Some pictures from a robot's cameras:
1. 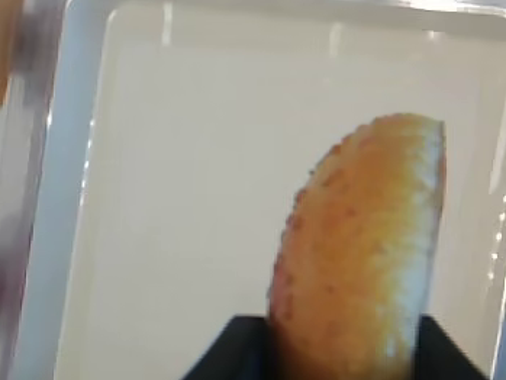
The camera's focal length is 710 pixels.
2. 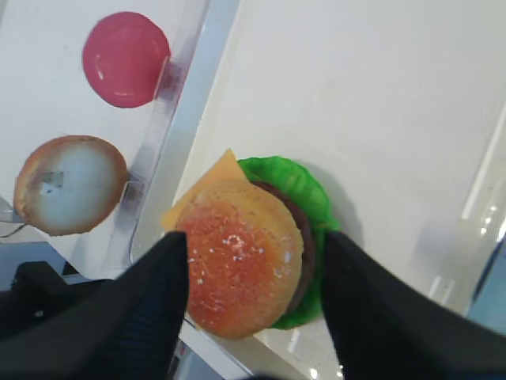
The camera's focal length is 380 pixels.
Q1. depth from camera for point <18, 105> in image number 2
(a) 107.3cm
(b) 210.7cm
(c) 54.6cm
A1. (c) 54.6cm

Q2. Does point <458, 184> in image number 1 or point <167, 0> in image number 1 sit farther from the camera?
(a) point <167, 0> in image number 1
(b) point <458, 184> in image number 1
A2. (a) point <167, 0> in image number 1

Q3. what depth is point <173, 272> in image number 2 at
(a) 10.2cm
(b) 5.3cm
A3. (a) 10.2cm

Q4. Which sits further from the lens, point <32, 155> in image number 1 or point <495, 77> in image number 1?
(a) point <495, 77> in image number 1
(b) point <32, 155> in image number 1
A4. (b) point <32, 155> in image number 1

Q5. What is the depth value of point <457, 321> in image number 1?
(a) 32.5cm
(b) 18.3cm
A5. (a) 32.5cm

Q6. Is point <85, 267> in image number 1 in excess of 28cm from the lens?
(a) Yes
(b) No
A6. (a) Yes

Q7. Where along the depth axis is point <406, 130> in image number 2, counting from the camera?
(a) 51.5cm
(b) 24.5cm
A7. (b) 24.5cm

